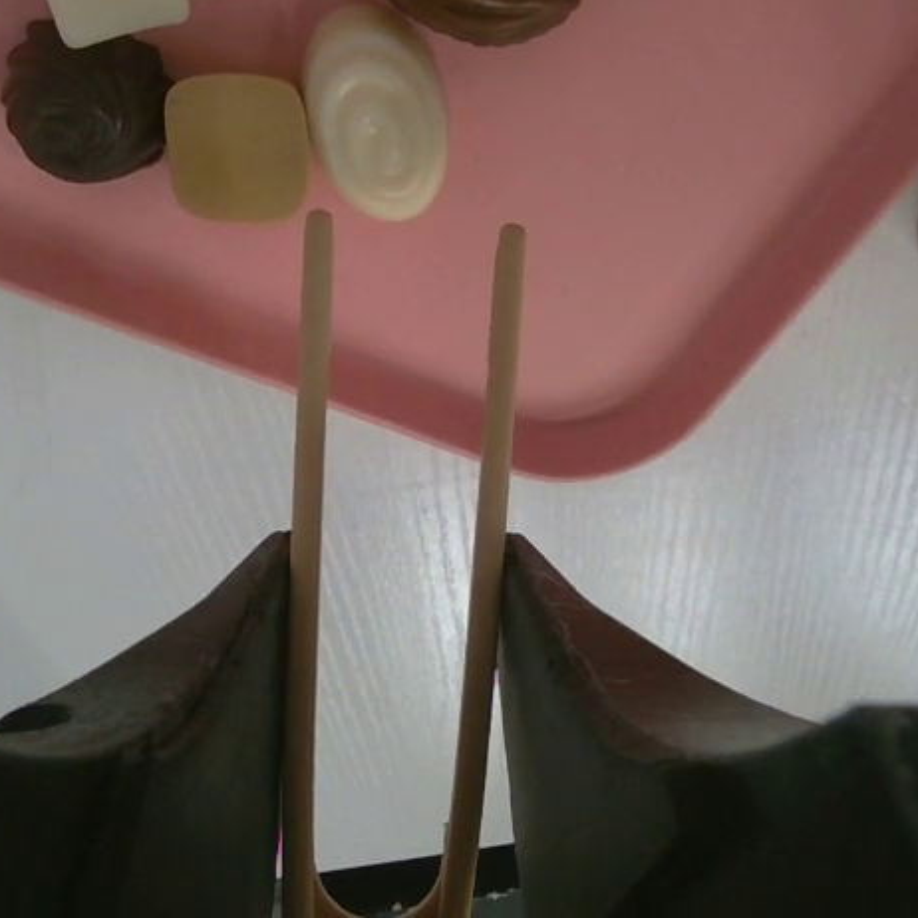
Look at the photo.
Does the chocolate at (82, 94) measure less than 6 cm from side to side? yes
Say how far the chocolate at (82, 94) is from the pink tray at (696, 138). Roughly is fine. Tell me briefly. Around 12 cm, point to point.
